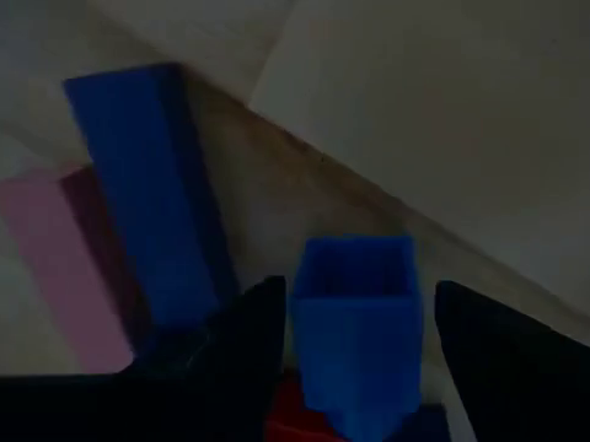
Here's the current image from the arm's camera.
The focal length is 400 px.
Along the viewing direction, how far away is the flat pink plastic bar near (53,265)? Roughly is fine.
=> 13 centimeters
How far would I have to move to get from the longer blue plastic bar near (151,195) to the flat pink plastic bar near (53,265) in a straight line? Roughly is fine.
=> 4 centimeters
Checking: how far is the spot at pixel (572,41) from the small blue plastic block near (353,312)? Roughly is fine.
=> 8 centimeters
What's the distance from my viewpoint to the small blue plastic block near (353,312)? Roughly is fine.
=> 10 centimeters
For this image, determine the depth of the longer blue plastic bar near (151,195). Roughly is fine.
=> 11 centimeters
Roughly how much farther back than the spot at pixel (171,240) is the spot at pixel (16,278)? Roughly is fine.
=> 4 centimeters
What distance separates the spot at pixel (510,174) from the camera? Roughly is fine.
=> 10 centimeters
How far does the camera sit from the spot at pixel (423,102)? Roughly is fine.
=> 10 centimeters
